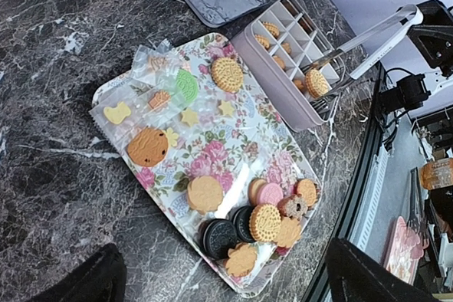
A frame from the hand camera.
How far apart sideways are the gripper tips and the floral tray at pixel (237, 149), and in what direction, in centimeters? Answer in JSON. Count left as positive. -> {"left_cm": -1.6}
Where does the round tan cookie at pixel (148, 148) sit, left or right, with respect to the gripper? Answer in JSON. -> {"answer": "left"}
